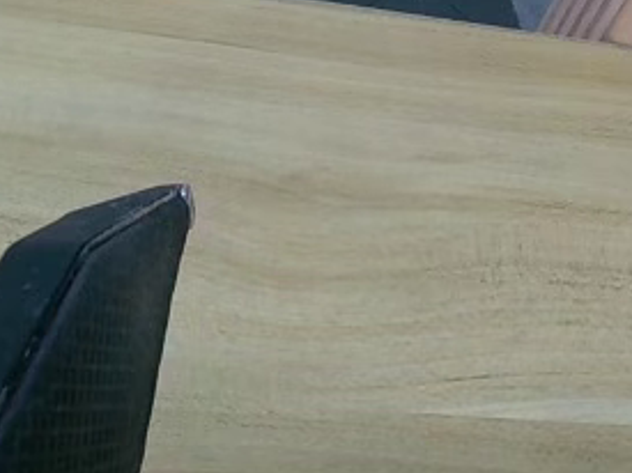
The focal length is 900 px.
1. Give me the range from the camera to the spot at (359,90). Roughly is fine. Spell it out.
twenty-two centimetres
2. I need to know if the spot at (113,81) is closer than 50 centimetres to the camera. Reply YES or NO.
YES
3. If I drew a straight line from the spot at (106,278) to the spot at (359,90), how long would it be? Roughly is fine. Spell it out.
fifteen centimetres
